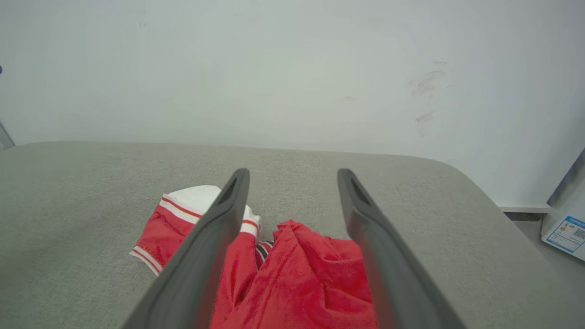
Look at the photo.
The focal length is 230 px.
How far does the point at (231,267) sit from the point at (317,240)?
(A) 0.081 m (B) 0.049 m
A
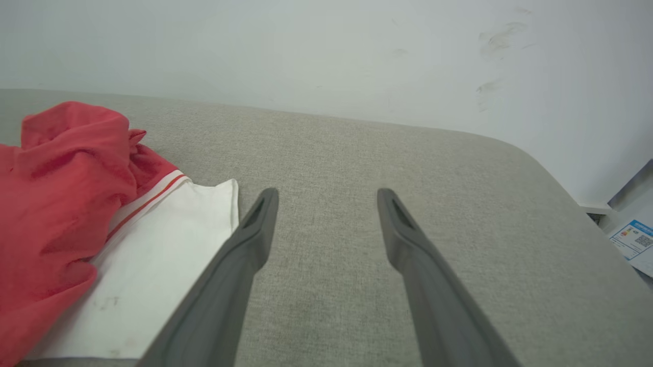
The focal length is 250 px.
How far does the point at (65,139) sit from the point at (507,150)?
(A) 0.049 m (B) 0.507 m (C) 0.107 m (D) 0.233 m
B
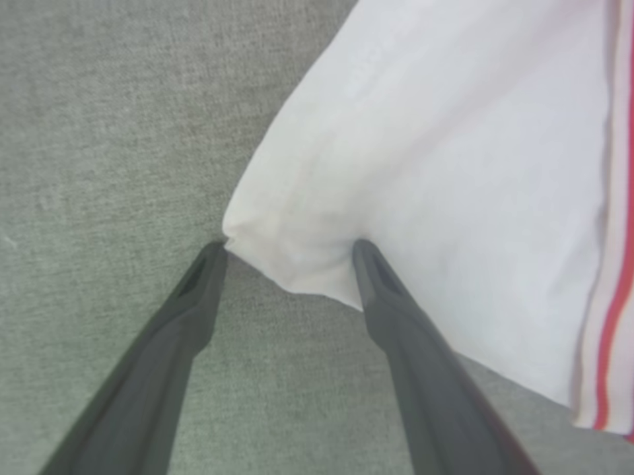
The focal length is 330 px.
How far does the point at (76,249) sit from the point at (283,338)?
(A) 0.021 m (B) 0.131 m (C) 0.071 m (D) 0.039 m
C
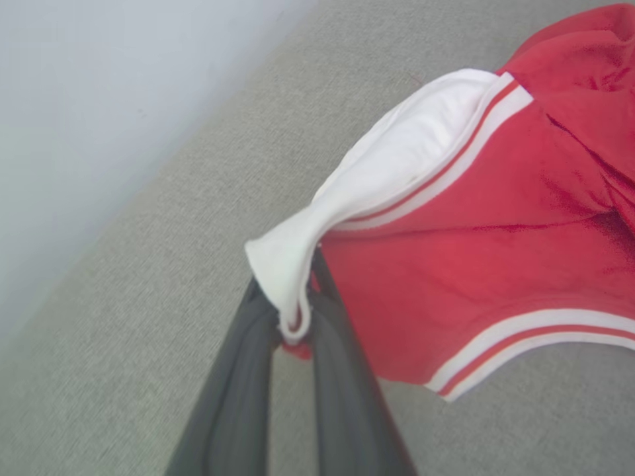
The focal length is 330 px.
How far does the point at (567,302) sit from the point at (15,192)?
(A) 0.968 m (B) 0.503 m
B
